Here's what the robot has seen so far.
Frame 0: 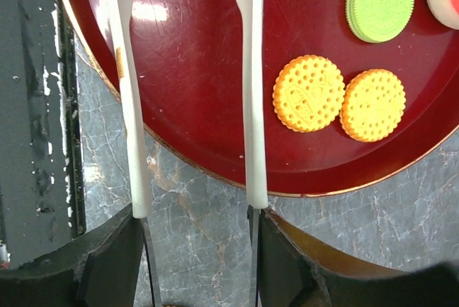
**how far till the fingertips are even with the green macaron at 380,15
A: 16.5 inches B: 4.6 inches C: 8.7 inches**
B

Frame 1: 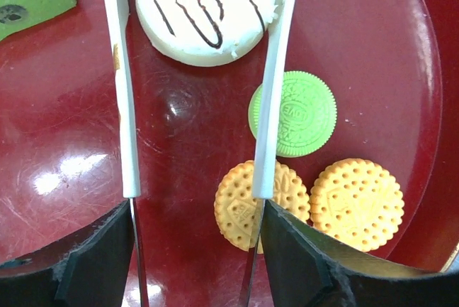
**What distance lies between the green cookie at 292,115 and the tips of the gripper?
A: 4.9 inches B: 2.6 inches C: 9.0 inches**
B

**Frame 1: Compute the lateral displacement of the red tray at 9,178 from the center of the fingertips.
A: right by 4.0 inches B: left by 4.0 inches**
B

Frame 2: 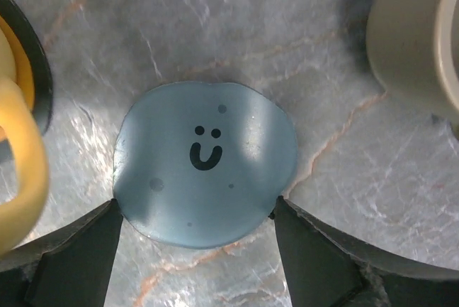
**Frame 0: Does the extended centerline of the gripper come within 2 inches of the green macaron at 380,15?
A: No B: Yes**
A

